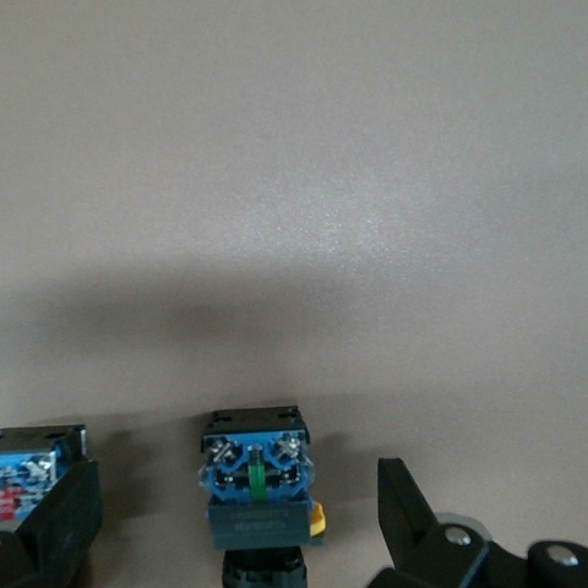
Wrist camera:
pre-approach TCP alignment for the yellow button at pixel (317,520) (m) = 0.027 to the right, 0.016 down
